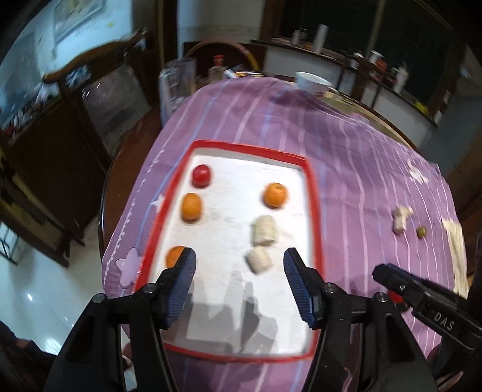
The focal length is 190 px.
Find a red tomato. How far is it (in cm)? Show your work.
Pixel: (201, 173)
Endpoints: (201, 164), (201, 187)
Apparent size = 187 - 164 = 23 px
Actual size: about 3.4 cm
Distance = focal length * actual size / apparent size = 190 * 3.4 / 23 = 28.1 cm
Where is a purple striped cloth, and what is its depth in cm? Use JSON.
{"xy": [362, 169], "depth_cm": 34.8}
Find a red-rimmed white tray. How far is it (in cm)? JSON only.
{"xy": [238, 314], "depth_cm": 18.2}
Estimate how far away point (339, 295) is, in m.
0.07
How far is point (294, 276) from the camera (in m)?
0.10
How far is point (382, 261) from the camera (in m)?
0.23
